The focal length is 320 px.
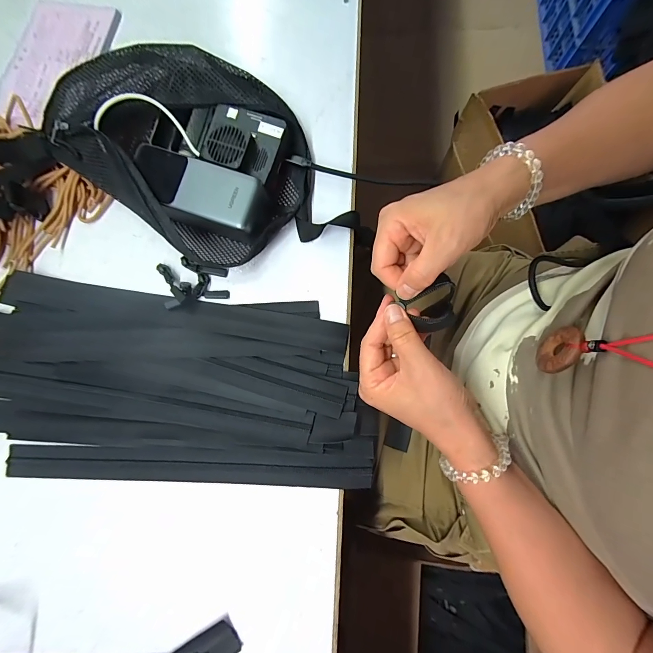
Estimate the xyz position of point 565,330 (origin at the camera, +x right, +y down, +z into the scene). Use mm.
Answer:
(179, 3, 241)

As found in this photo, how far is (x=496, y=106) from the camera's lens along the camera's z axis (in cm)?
80.9

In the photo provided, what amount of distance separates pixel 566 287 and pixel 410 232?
0.546 feet

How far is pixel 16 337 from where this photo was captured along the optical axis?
0.330 meters

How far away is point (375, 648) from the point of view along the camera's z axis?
69.3 cm

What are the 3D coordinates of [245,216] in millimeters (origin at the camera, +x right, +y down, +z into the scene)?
(-76, -104, 302)

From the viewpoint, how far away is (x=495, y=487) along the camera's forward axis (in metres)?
0.248

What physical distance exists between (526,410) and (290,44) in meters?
0.483

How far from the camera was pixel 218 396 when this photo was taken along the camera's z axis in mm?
310

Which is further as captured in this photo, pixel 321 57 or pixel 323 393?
pixel 321 57

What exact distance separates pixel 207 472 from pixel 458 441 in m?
0.229

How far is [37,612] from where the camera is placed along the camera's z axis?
29.5cm

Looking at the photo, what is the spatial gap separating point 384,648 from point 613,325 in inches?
33.51

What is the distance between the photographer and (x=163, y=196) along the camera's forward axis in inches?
11.98

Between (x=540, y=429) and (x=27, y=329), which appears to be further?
(x=27, y=329)

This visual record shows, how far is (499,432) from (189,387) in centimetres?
29.5

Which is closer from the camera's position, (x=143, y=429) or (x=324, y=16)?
(x=143, y=429)

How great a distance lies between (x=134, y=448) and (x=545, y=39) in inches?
74.24

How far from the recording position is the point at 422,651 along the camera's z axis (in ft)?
2.209

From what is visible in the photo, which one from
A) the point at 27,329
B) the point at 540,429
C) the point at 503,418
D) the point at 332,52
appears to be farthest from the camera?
the point at 332,52

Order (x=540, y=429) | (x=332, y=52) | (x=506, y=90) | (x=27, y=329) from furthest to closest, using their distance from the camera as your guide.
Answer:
(x=506, y=90) > (x=332, y=52) > (x=27, y=329) > (x=540, y=429)

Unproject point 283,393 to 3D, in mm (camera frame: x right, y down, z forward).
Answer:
(-41, 64, 308)

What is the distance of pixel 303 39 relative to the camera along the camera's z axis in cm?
39.4
